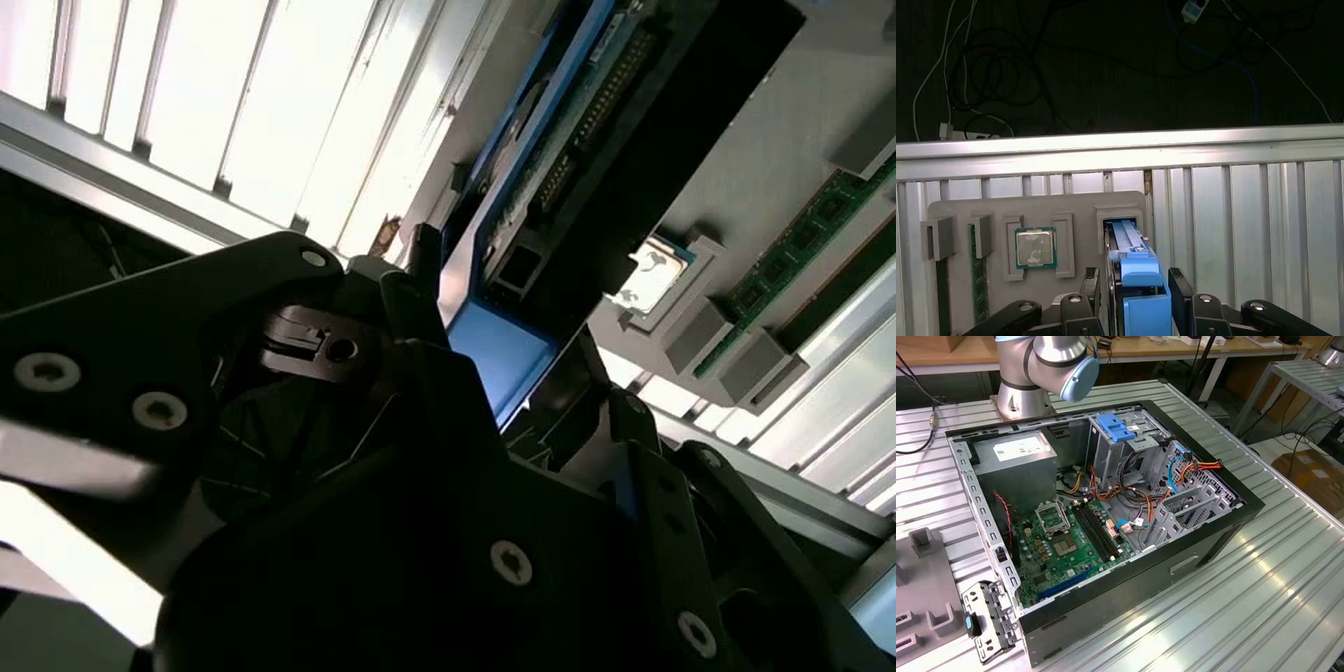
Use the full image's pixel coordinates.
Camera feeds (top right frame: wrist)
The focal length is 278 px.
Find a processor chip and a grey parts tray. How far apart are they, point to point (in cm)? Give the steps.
Processor chip: pixel (1036, 248), depth ~ 25.0 cm
Grey parts tray: pixel (988, 210), depth ~ 25.9 cm
Offset in the image plane ~ 5.8 cm
Depth offset = 25.9 - 25.0 = 0.9 cm
Total distance = sqrt(offset in the image plane**2 + depth offset**2) = sqrt(5.8**2 + 0.9**2) = 5.9 cm
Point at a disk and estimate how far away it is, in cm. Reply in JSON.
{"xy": [1131, 245], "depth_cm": 15.7}
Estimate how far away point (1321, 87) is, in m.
1.15
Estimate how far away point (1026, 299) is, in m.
0.26
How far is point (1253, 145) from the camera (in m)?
0.28
